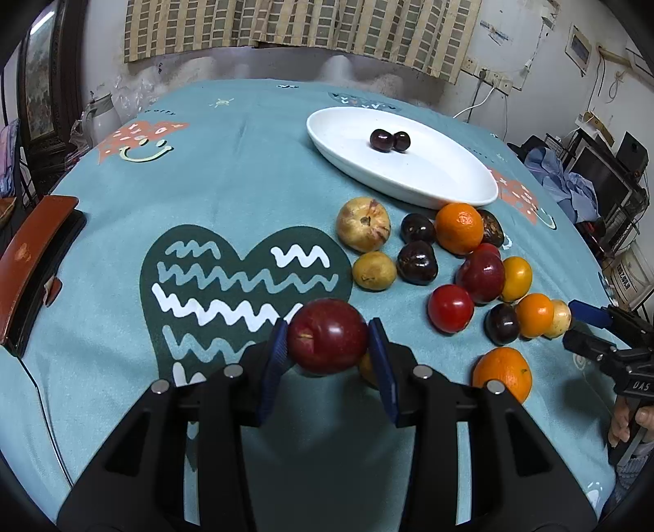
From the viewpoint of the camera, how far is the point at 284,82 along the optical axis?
51.5 cm

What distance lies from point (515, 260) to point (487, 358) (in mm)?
103

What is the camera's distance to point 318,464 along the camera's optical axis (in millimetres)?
91

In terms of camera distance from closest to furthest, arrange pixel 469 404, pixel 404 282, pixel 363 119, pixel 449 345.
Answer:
1. pixel 469 404
2. pixel 449 345
3. pixel 404 282
4. pixel 363 119

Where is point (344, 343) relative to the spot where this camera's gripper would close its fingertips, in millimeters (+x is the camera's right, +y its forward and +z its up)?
(8, -26, -1)

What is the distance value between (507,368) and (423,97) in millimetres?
1203

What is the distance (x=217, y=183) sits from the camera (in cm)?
20.5

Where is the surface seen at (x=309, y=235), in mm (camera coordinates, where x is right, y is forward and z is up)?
(-13, 185, 19)

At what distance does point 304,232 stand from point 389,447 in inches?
6.04

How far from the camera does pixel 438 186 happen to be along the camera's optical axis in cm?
27.1

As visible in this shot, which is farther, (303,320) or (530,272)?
(530,272)

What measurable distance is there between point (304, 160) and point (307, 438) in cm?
24.8

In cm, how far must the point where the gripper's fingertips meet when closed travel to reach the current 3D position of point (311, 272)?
4.4

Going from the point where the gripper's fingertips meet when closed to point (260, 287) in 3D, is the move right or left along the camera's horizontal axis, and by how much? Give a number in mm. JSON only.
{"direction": "left", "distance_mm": 40}

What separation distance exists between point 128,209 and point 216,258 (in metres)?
0.11

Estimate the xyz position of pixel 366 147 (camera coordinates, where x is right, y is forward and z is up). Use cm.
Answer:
(5.2, 30.0, 14.5)

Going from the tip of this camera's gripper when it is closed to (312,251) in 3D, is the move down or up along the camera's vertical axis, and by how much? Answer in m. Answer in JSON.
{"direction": "up", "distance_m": 0.041}

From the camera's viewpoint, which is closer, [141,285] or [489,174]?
[141,285]

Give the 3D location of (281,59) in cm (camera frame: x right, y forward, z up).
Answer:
(-18.9, 78.6, 83.5)

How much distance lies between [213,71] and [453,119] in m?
0.98

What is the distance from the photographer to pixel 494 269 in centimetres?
15.4

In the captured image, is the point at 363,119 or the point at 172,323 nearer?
the point at 172,323

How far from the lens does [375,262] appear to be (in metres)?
0.15

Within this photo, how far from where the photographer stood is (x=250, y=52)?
74.4 cm

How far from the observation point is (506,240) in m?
0.23

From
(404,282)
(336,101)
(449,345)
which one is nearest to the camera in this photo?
(449,345)

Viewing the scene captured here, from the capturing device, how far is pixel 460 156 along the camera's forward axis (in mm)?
326
